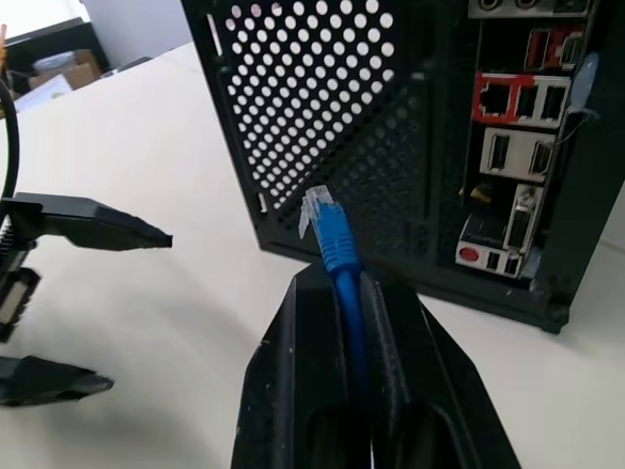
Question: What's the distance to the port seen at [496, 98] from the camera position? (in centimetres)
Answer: Looks like 15.8cm.

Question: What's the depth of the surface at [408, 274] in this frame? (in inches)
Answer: Close to 9.6in.

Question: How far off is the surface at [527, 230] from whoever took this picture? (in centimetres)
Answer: Approximately 19.0cm.

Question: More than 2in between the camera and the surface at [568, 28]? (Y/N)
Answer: Y

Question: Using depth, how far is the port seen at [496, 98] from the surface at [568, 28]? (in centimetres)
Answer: About 3.1cm, straight-line.

